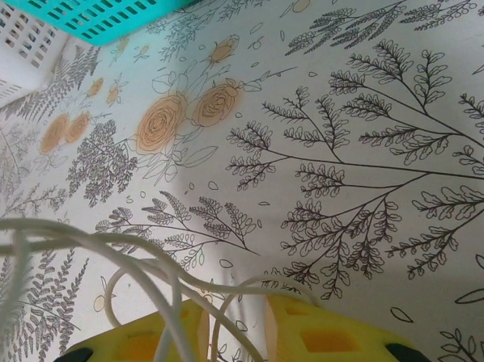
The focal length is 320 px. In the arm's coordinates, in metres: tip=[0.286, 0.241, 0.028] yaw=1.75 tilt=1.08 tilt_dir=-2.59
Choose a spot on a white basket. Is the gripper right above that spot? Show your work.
White basket: at (16, 48)
Spot straight below the gripper: (263, 320)
Offset right in the image ≈ -0.225 m
Offset up in the image ≈ 0.263 m
Image right, in the arm's axes = (cos(yaw), sin(yaw)) = (cos(1.75), sin(1.75)) = (-0.178, 0.984)
Image up, in the arm's axes = (-sin(yaw), cos(yaw)) = (-0.984, -0.178)
Move = offset right × image right + offset up × image up = -0.225 × (-0.178, 0.984) + 0.263 × (-0.984, -0.178) = (-0.219, -0.268) m
New position = tip + move = (0.286, 0.241) + (-0.219, -0.268) = (0.067, -0.027) m
Distance to move = √((-0.219)² + (-0.268)²) = 0.346 m
Lined up (within 0.02 m)? 0.346 ≥ 0.02, so no
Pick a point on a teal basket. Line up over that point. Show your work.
Teal basket: at (99, 22)
Spot straight below the gripper: (263, 320)
Offset right in the image ≈ -0.113 m
Offset up in the image ≈ 0.229 m
Image right, in the arm's axes = (cos(yaw), sin(yaw)) = (cos(1.75), sin(1.75)) = (-0.178, 0.984)
Image up, in the arm's axes = (-sin(yaw), cos(yaw)) = (-0.984, -0.178)
Move = offset right × image right + offset up × image up = -0.113 × (-0.178, 0.984) + 0.229 × (-0.984, -0.178) = (-0.205, -0.152) m
New position = tip + move = (0.286, 0.241) + (-0.205, -0.152) = (0.081, 0.089) m
Distance to move = √((-0.205)² + (-0.152)²) = 0.255 m
Lined up before the move (within 0.02 m)? 0.255 ≥ 0.02, so no
